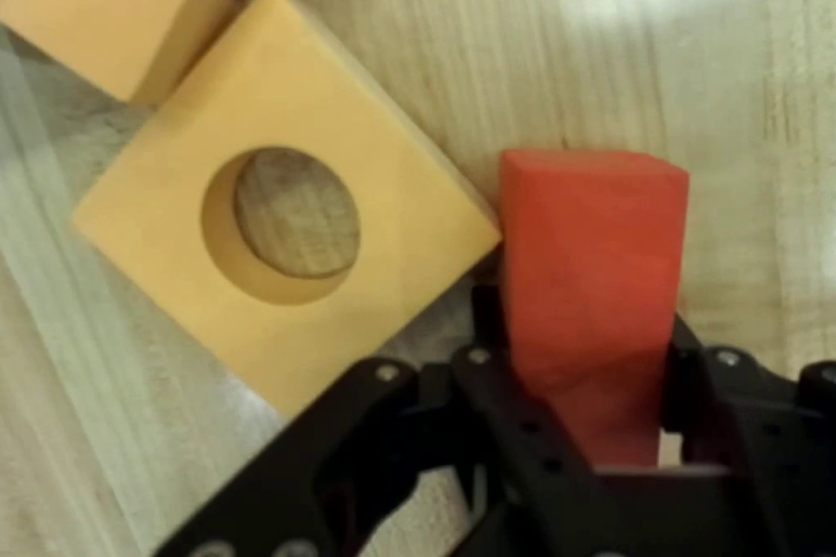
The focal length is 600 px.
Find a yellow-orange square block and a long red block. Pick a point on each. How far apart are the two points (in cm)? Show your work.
Yellow-orange square block: pixel (409, 236), depth ≈ 14.3 cm
Long red block: pixel (594, 253), depth ≈ 13.3 cm
Offset in the image plane ≈ 4.2 cm
Depth offset = 14.3 − 13.3 = 1.0 cm
Total distance = √(offset in the image plane² + depth offset²) = √(4.2² + 1.0²) = 4.3 cm
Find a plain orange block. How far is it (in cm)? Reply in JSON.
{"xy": [89, 22], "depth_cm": 12.0}
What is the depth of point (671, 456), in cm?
18.5
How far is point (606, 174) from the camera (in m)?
0.128
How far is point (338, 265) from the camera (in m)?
0.170
